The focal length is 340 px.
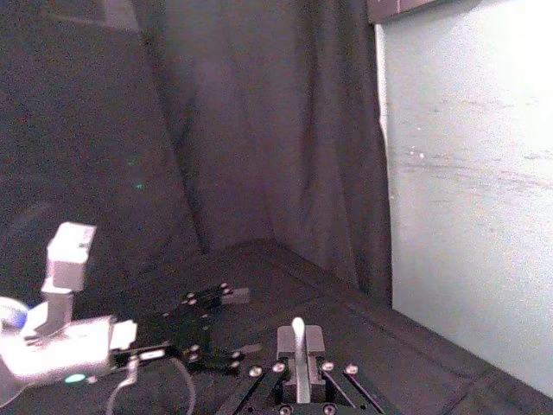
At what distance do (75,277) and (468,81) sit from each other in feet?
2.316

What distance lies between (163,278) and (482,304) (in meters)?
0.703

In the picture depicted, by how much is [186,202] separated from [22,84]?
14.83 inches

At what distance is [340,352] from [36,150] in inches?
25.63

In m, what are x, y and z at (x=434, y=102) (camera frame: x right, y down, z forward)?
(0.332, -0.222, 0.710)

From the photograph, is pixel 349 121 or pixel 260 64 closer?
pixel 260 64

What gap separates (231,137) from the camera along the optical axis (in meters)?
0.798

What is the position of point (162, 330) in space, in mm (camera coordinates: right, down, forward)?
(-123, 133, 366)

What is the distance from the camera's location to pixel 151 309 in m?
0.650

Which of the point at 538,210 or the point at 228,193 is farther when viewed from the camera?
the point at 228,193

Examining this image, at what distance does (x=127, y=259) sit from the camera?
771 millimetres

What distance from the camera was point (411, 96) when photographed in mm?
753

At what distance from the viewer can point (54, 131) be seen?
2.121 ft

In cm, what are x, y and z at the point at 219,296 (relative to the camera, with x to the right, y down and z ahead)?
(-6.9, 10.8, 41.2)

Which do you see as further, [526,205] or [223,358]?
[526,205]

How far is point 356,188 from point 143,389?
63.5 cm

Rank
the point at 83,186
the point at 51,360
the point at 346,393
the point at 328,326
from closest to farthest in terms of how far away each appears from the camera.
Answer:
1. the point at 346,393
2. the point at 51,360
3. the point at 328,326
4. the point at 83,186

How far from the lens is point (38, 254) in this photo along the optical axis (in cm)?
69.5

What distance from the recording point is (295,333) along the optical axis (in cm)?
15.1

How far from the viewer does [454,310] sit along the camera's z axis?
0.801 metres

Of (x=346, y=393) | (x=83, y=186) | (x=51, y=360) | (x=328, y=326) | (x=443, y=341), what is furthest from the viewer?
(x=83, y=186)

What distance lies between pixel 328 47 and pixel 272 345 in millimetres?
639

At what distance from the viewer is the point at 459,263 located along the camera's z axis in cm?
75.9
